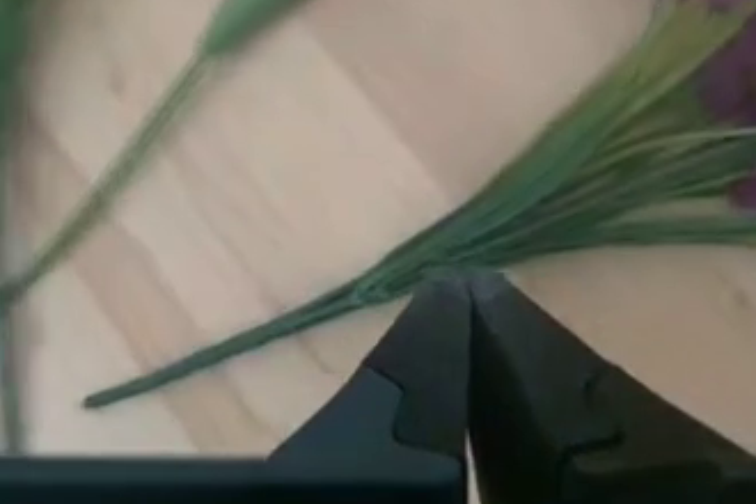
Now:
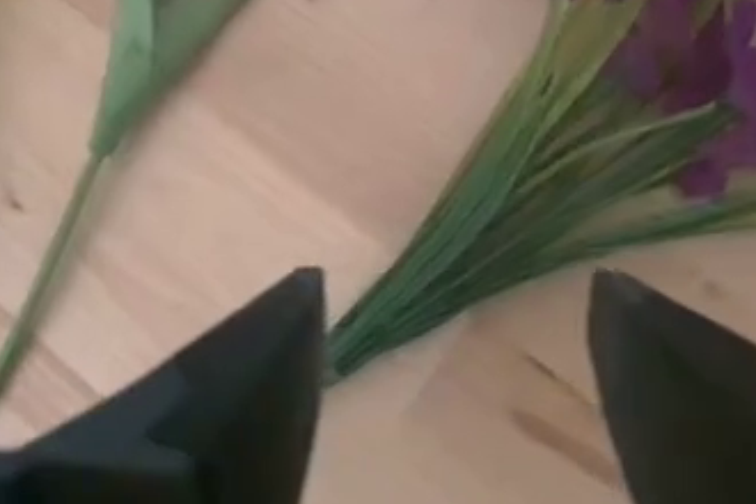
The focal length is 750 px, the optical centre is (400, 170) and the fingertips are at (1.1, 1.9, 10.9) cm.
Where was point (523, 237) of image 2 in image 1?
[578, 210]
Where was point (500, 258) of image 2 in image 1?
[552, 225]
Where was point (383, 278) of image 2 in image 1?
[440, 222]
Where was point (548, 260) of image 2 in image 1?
[597, 236]
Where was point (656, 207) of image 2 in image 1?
[709, 210]
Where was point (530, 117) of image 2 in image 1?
[614, 104]
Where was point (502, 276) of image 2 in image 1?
[552, 241]
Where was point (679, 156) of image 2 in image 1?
[741, 168]
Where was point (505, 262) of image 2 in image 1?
[557, 229]
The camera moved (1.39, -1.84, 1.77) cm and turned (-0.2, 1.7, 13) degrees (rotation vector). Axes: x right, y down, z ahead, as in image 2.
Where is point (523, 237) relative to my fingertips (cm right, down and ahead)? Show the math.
In image 1: (578, 210)
Lens distortion: small
With the camera's turn undone = (578, 210) rotated by (0.2, -1.7, -13) degrees = (559, 169)
Shift in y = 169 - 237 = -68 px
Pixels from centre = 169 - 170 = -1 px
Depth = (focal length * move down - pixels from centre * move ahead) / shift = (750 * (-1.84) - (-1) * 1.77) / (-68) = (-1380 - (-1.77)) / (-68) = -1378.23 / (-68) = 20.3 cm
Right of the camera = (x - centre x) * depth / focal length = (523 - 400) * 20.3 / 750 = 3.3 cm
Down from the camera = (y - centre y) * depth / focal length = (237 - 170) * 20.3 / 750 = 1.8 cm
Offset = (right, down, depth) - fingertips = (3.3, 1.8, 20.3) - (1.1, 1.9, 10.9) = (2.2, -0.1, 9.4) cm
Between the fingers? no
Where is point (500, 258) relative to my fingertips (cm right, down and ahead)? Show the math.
In image 1: (552, 225)
Lens distortion: small
With the camera's turn undone = (552, 225) rotated by (0.2, -1.7, -13) degrees = (537, 189)
Shift in y = 189 - 258 = -69 px
Pixels from centre = 189 - 170 = 19 px
Depth = (focal length * move down - pixels from centre * move ahead) / shift = (750 * (-1.84) - 19 * 1.77) / (-69) = (-1380 - 33.63) / (-69) = -1413.63 / (-69) = 20.5 cm
Right of the camera = (x - centre x) * depth / focal length = (500 - 400) * 20.5 / 750 = 2.7 cm
Down from the camera = (y - centre y) * depth / focal length = (258 - 170) * 20.5 / 750 = 2.4 cm
Offset = (right, down, depth) - fingertips = (2.7, 2.4, 20.5) - (1.1, 1.9, 10.9) = (1.6, 0.5, 9.6) cm
Between the fingers? no
